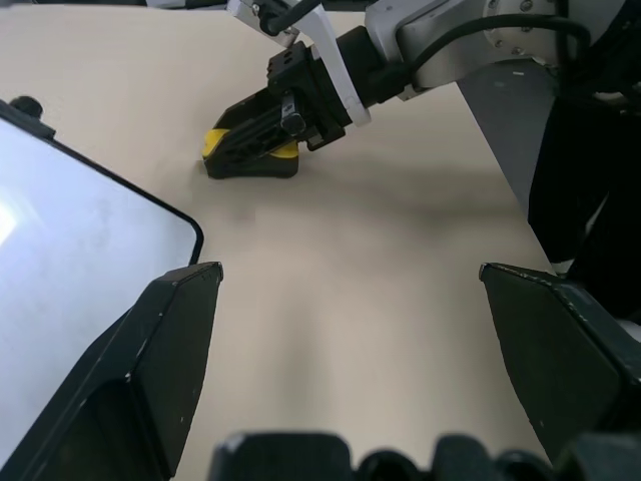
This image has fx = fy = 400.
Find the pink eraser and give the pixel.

Can't see any pink eraser.

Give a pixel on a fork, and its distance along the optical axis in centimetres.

No fork in this image.

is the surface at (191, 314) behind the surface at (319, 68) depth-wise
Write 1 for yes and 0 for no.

0

